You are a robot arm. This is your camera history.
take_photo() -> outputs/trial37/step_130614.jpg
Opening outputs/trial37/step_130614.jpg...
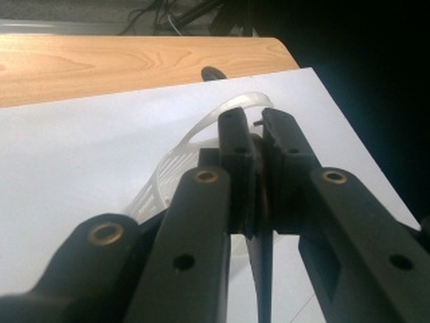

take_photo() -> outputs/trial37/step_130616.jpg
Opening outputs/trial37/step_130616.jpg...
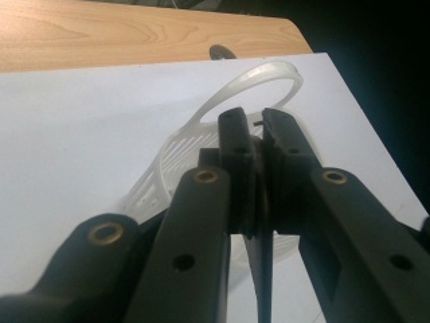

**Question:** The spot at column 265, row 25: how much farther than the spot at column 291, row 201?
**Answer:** 42.8 centimetres.

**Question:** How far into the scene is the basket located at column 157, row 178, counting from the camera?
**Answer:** 15.5 centimetres.

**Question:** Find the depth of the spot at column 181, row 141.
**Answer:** 18.1 centimetres.

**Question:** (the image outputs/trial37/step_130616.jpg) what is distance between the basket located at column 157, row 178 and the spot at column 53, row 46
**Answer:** 20.8 centimetres.

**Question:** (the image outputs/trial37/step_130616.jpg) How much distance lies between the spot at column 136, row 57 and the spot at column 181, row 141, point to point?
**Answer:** 18.9 centimetres.

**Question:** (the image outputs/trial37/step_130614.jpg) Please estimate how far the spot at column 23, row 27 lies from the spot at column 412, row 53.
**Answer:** 134.0 centimetres.

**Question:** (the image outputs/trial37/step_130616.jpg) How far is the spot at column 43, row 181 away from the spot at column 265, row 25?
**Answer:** 45.1 centimetres.

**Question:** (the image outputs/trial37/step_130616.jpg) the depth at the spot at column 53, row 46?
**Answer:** 27.8 centimetres.

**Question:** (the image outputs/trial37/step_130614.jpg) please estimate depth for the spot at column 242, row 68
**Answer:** 50.3 centimetres.

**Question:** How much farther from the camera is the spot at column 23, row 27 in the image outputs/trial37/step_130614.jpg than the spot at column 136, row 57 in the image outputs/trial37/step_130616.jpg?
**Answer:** 73.2 centimetres.

